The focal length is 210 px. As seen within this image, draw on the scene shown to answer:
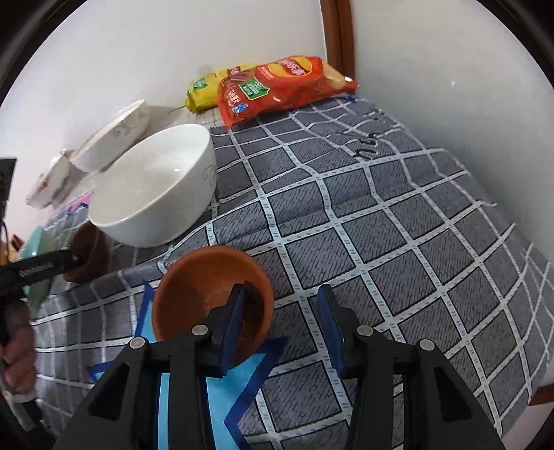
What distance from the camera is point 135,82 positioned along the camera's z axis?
300 mm

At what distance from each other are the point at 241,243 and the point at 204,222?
43 millimetres

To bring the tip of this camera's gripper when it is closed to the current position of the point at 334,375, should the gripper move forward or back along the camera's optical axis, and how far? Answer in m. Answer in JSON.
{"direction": "back", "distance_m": 0.035}

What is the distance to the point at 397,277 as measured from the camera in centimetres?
11.9

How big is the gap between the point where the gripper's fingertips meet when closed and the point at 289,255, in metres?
0.026

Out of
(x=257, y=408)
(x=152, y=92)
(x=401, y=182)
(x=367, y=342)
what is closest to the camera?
(x=367, y=342)

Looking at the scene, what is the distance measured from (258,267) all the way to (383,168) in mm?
133

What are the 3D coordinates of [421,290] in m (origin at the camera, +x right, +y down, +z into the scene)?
(0.089, 0.035, 0.111)

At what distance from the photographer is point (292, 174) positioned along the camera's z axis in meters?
0.173

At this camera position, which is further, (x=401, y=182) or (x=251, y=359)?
(x=401, y=182)

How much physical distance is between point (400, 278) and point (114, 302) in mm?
222

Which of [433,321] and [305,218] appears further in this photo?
[305,218]

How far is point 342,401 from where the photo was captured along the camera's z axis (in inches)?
3.33

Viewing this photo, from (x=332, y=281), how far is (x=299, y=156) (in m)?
0.127

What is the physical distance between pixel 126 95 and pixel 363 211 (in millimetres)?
544

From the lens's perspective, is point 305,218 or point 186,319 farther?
point 305,218

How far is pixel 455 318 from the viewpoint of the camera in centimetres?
9.5

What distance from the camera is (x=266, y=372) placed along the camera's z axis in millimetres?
100

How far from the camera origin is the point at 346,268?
0.420ft

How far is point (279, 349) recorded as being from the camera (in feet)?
0.351

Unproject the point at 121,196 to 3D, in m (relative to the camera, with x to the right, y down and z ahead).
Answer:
(-0.153, -0.037, 0.159)

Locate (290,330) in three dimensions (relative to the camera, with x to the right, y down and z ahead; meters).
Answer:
(0.005, 0.054, 0.112)

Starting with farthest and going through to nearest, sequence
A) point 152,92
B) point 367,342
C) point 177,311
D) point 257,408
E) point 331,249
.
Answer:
point 152,92 > point 331,249 > point 177,311 > point 257,408 > point 367,342

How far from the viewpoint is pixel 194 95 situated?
0.292 meters

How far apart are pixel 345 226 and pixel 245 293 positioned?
0.083 metres

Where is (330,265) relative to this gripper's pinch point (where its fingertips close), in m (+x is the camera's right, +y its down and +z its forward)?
(0.030, -0.018, 0.002)

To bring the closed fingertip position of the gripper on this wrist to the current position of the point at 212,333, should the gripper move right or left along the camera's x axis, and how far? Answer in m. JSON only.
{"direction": "left", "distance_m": 0.028}
